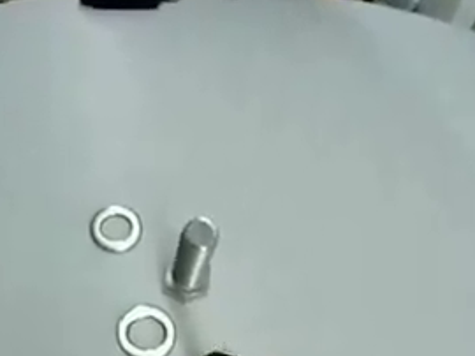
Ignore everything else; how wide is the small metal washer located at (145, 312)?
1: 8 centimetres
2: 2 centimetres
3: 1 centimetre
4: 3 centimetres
4

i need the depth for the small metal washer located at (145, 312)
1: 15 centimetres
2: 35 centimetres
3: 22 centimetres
3

